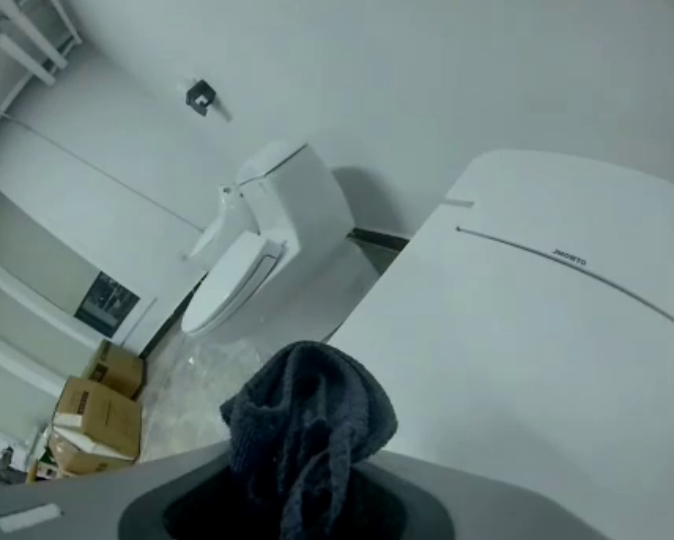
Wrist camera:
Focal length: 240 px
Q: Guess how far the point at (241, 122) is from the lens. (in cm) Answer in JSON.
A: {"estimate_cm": 114.5}
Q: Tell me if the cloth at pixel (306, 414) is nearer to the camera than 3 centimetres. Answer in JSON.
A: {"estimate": false}
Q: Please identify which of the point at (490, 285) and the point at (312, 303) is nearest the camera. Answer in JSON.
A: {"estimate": "point at (490, 285)"}
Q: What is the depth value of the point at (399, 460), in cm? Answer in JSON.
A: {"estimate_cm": 7.2}
